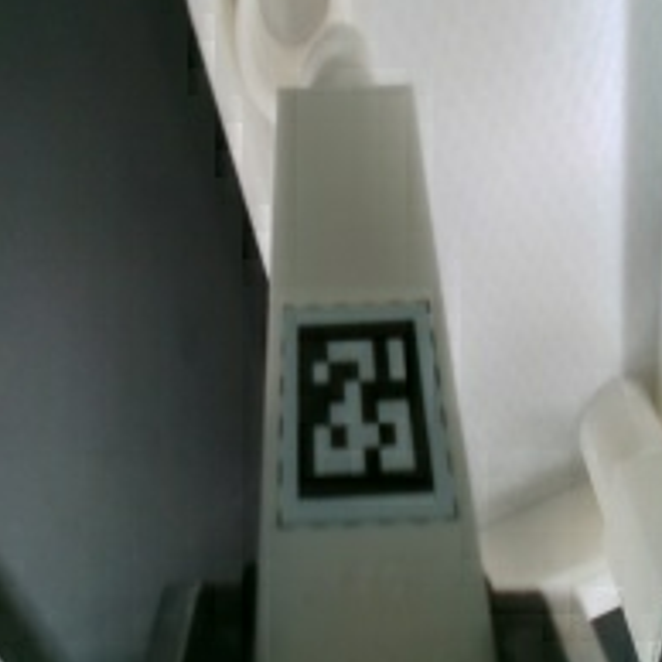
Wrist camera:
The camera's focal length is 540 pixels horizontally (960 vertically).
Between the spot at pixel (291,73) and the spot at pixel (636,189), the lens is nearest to the spot at pixel (291,73).
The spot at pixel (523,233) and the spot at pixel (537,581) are 9.9 cm apart.
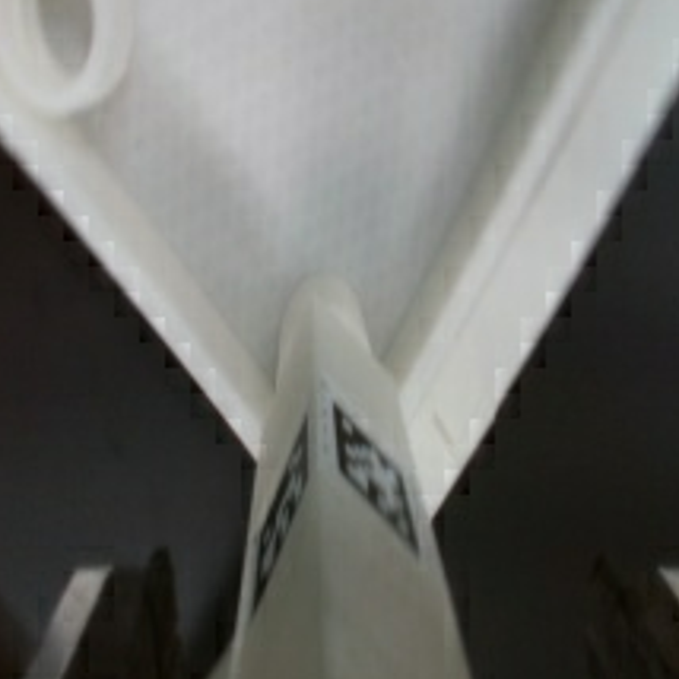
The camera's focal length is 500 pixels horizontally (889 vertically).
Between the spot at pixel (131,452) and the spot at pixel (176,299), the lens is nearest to the spot at pixel (176,299).
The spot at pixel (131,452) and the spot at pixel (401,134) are 12.3 cm apart.
